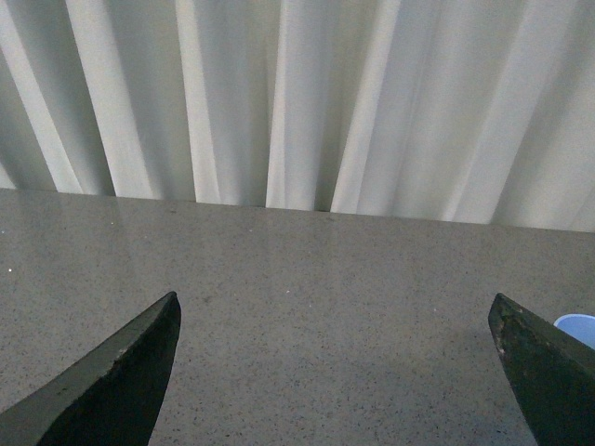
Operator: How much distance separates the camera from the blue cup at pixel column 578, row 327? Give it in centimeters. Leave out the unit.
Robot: 32.7
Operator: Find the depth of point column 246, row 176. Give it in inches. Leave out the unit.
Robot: 26.5
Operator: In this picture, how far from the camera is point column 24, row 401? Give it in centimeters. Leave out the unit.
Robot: 6.2
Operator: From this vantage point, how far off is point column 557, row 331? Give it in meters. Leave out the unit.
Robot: 0.082
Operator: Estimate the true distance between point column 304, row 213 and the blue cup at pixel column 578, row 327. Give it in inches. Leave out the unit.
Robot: 17.4
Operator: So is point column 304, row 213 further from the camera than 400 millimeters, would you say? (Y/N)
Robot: Y
